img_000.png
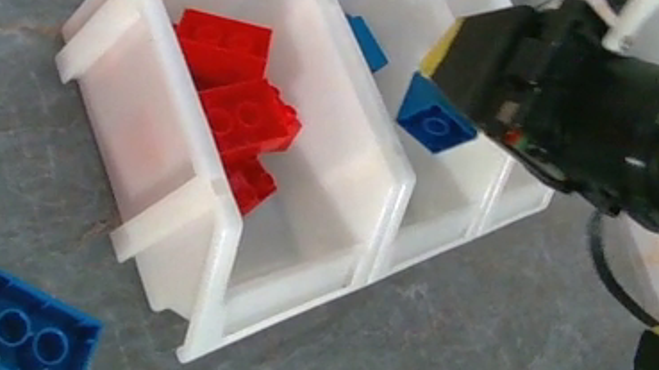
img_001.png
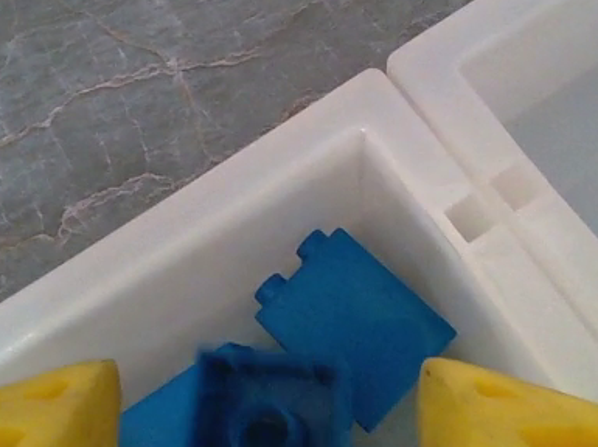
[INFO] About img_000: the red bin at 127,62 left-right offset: left by 68 mm
